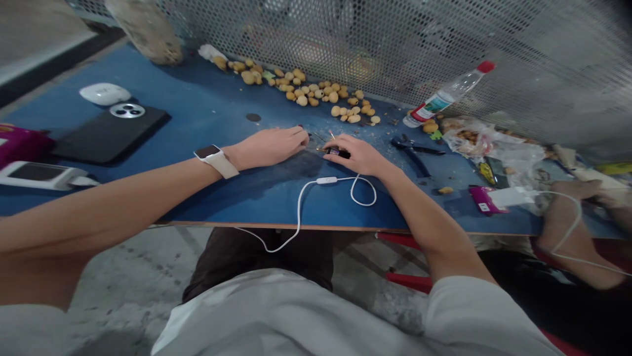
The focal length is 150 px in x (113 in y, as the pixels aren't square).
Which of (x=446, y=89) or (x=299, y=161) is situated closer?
(x=299, y=161)

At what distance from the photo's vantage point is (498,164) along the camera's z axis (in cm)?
56.7

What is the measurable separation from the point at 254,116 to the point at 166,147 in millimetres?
192

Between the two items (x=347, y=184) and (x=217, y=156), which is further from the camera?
(x=347, y=184)

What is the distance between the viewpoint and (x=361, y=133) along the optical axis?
0.437 meters

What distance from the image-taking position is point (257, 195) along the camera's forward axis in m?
0.276

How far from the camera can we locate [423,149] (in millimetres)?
470

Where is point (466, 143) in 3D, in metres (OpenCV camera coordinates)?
(0.500, -0.157, 0.501)

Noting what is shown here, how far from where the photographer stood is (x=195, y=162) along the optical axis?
8.56 inches

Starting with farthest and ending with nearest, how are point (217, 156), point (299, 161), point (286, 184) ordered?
point (299, 161) → point (286, 184) → point (217, 156)

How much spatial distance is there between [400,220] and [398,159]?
0.728ft

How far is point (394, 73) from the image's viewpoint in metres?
0.472

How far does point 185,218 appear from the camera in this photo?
9.22 inches

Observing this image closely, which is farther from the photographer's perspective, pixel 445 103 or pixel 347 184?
pixel 445 103

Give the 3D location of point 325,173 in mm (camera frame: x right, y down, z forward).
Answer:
(27, -18, 333)

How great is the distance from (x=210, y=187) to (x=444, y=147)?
2.304ft

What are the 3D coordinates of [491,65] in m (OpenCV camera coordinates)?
(0.393, -0.336, 0.339)

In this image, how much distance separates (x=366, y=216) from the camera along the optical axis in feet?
1.021

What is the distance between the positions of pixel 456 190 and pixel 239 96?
2.192ft

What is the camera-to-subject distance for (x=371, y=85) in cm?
51.0

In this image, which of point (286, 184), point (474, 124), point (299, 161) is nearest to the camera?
point (286, 184)

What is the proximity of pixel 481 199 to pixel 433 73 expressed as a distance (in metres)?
0.510

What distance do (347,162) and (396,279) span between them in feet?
4.401
